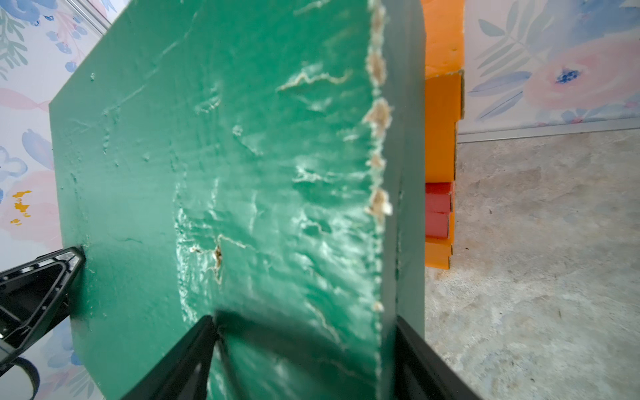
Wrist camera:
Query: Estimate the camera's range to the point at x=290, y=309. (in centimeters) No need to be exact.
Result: It's about 7 cm away.
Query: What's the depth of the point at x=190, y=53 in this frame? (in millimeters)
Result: The point at x=190, y=53 sits about 83 mm away.
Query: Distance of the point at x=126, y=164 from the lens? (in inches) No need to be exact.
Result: It's roughly 5 in from the lens.
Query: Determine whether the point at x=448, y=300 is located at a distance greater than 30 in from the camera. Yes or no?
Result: No
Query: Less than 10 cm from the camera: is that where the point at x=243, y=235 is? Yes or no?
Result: Yes
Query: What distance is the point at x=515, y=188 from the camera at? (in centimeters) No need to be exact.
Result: Around 41 cm.
